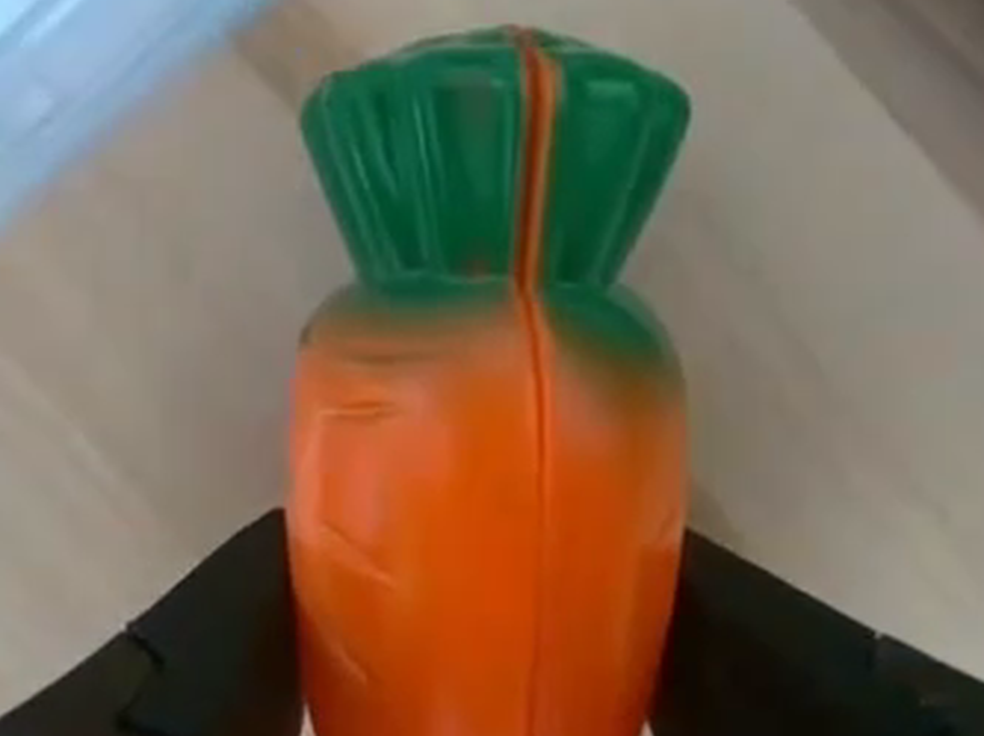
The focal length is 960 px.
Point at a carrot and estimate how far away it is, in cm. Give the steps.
Position in the image: (486, 480)
Endpoints: (291, 475), (684, 475)
Apparent span = 684 - 291 = 393 px
Physical span ≈ 3.6 cm
Depth = focal length * physical span / apparent span = 960 * 3.6 / 393 = 8.8 cm
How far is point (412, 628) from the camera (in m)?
0.085
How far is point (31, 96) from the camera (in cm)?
11.7
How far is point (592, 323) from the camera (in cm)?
8.3
